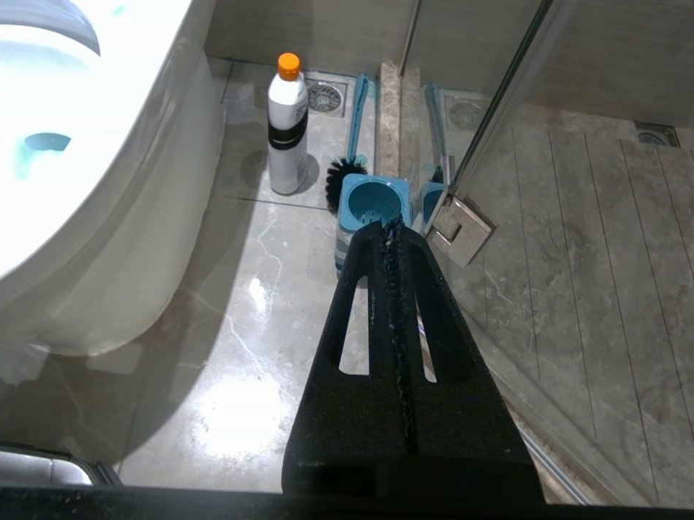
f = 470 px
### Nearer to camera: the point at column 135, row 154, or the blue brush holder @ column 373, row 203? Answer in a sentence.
In the depth comparison of the point at column 135, row 154 and the blue brush holder @ column 373, row 203, the closer one is the point at column 135, row 154.

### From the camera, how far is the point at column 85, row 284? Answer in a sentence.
The z-distance from the camera to the point at column 85, row 284 is 48.1 cm.

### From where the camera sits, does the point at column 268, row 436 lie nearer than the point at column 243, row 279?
Yes.

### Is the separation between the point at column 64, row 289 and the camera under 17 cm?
No.

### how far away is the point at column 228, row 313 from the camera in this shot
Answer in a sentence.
From the lens, the point at column 228, row 313 is about 75.2 cm away.

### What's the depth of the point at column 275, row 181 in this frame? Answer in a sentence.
From where the picture was taken, the point at column 275, row 181 is about 84.6 cm away.

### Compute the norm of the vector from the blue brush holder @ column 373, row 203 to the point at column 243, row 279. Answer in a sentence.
The blue brush holder @ column 373, row 203 and the point at column 243, row 279 are 25.3 cm apart.

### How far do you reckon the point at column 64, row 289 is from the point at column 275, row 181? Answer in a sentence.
The point at column 275, row 181 lies at a distance from the point at column 64, row 289 of about 46.9 cm.

